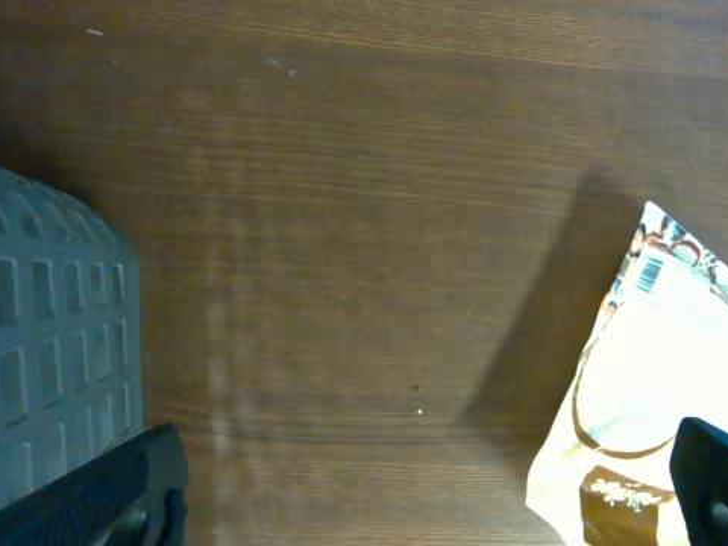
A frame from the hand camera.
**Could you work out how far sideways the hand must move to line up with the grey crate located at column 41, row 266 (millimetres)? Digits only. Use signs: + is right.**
-171

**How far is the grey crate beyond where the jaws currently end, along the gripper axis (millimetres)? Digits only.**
122

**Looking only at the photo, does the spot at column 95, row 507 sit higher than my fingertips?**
no

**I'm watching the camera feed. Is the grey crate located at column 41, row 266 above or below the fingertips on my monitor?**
above

